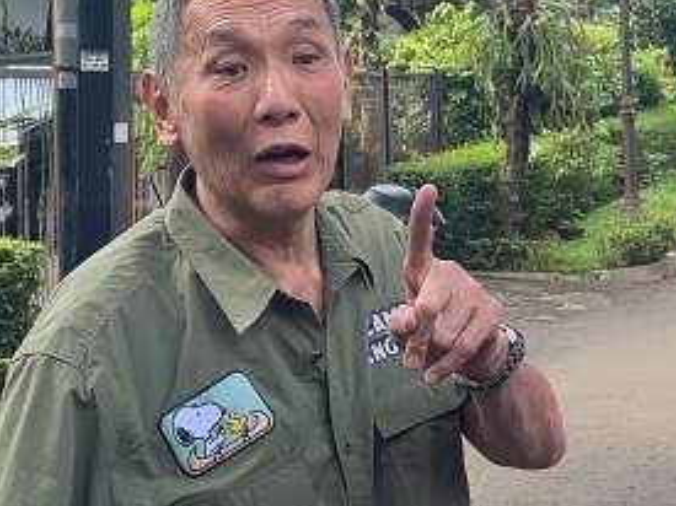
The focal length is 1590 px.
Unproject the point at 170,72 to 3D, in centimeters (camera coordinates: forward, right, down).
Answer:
(199, -21, -23)

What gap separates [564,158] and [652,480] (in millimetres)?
8136

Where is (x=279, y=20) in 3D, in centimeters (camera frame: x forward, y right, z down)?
(194, -7, -28)

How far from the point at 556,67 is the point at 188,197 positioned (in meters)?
12.5

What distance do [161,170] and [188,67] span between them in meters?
10.0

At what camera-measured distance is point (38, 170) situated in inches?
474

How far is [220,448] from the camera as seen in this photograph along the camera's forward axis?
1.82 m

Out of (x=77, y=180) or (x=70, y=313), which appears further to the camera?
(x=77, y=180)

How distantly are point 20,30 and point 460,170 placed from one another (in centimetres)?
781

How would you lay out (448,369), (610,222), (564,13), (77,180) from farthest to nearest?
(610,222)
(564,13)
(77,180)
(448,369)

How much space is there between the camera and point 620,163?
21004 mm

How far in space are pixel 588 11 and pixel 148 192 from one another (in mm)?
27684

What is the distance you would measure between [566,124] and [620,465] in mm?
7487

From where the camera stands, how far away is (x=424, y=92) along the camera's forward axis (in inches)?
671

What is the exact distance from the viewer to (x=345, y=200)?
2.26 metres

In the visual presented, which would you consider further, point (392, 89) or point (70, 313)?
point (392, 89)

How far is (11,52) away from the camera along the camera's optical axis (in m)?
19.2

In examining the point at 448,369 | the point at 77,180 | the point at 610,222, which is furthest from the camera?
the point at 610,222

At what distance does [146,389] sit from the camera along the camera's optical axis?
1805mm

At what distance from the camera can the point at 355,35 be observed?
18213mm

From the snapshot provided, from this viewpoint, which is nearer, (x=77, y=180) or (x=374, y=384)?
(x=374, y=384)

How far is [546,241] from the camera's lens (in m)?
15.6

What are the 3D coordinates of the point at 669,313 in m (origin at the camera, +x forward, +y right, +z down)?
(12.64, 2.63, 0.48)
